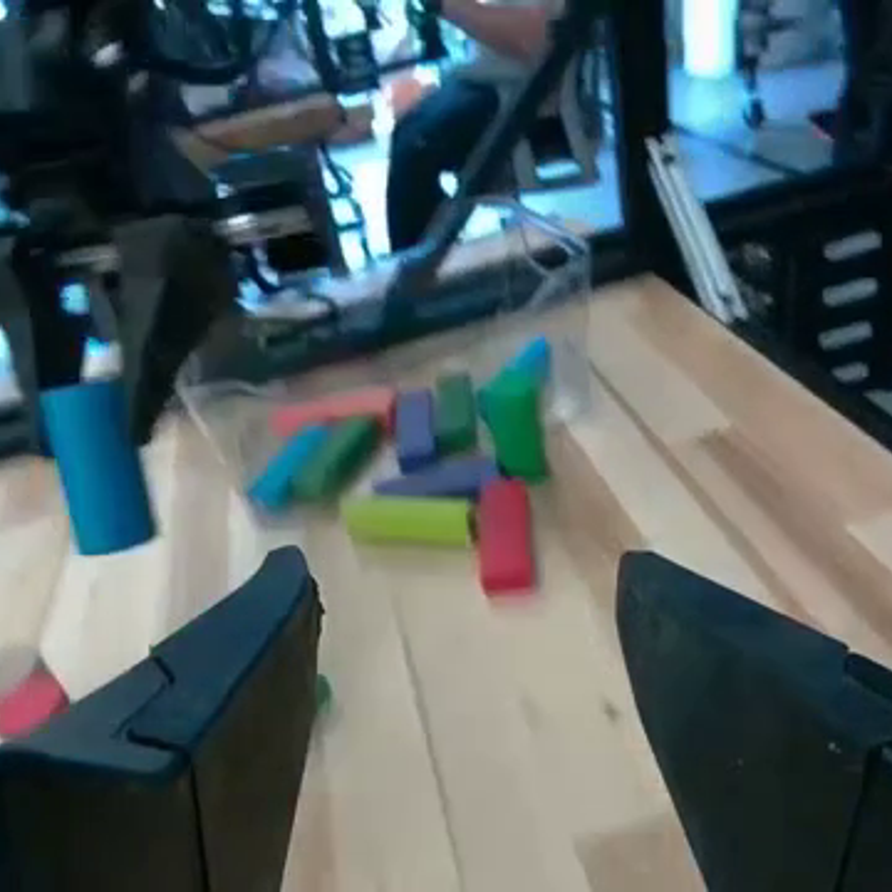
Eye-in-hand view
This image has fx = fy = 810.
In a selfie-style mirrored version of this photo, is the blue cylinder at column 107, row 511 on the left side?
No
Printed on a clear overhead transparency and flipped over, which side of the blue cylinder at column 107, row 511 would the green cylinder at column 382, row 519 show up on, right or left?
Left
